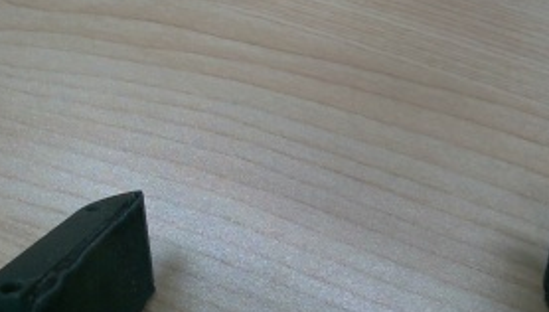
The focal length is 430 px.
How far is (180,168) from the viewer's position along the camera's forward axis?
115 mm

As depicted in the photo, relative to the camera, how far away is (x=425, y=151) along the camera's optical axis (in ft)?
0.365

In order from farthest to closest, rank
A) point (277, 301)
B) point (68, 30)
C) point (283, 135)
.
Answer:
point (68, 30) → point (283, 135) → point (277, 301)

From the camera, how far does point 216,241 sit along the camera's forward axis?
0.104 m

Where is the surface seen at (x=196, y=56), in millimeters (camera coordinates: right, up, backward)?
(-23, 30, -134)

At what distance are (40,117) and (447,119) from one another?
114 millimetres

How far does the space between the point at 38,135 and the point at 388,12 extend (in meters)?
0.109

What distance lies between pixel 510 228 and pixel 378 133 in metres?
0.041

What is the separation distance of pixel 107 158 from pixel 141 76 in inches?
1.11

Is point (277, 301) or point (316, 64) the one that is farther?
point (316, 64)

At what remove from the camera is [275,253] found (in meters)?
0.101

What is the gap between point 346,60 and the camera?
12.8cm

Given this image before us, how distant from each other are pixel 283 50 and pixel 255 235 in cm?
5.9

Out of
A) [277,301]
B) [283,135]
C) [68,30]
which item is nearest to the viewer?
[277,301]

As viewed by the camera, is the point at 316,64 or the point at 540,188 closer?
the point at 540,188

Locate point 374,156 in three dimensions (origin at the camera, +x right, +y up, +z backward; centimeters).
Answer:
(2.6, 0.0, -11.2)

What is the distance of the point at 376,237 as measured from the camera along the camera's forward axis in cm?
10.1

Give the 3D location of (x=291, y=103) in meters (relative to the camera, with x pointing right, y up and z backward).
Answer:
(0.005, 0.015, -0.122)

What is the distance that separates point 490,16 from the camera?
133mm

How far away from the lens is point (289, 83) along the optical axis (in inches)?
4.94

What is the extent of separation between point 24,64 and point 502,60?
0.470ft

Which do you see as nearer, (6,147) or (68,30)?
(6,147)

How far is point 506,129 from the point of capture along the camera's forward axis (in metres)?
0.112
